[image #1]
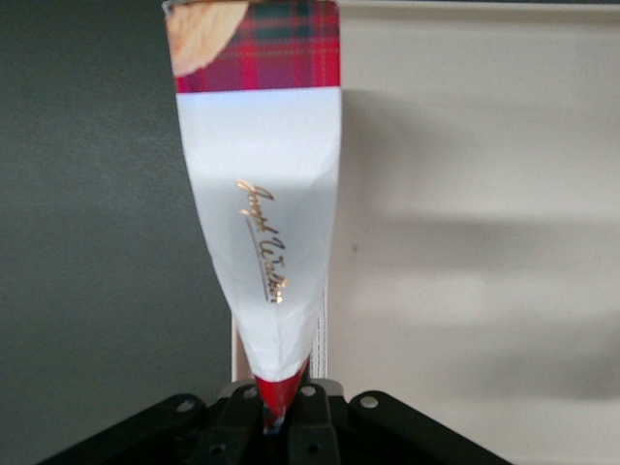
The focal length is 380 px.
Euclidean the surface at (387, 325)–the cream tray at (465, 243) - 66 millimetres
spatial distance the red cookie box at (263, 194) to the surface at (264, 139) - 14 millimetres
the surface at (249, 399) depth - 112 millimetres
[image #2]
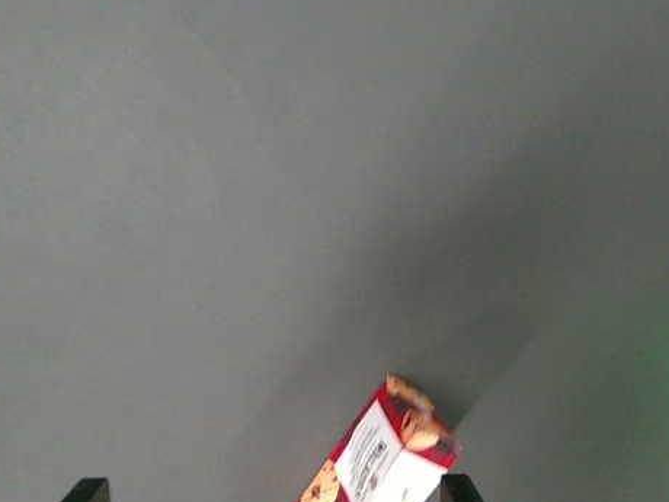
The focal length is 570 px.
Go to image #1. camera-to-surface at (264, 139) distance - 96 millimetres
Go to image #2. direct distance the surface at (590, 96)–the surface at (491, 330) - 195 millimetres
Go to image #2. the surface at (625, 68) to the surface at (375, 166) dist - 202 millimetres
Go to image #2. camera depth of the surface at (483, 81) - 430 millimetres
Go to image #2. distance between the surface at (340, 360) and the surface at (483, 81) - 240 millimetres
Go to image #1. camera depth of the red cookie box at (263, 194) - 98 millimetres
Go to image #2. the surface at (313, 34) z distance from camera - 409 millimetres
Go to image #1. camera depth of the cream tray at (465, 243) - 217 millimetres
